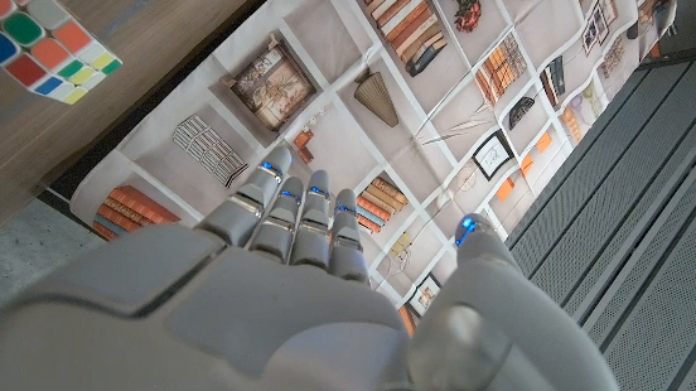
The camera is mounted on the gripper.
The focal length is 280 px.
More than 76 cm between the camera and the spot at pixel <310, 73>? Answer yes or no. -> no
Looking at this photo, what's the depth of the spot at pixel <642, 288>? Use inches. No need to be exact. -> It's 42 in away.
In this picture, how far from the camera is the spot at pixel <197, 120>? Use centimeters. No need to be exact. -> The depth is 56 cm.
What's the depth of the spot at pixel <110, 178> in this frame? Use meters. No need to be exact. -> Approximately 0.50 m.
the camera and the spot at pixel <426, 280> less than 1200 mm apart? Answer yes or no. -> yes
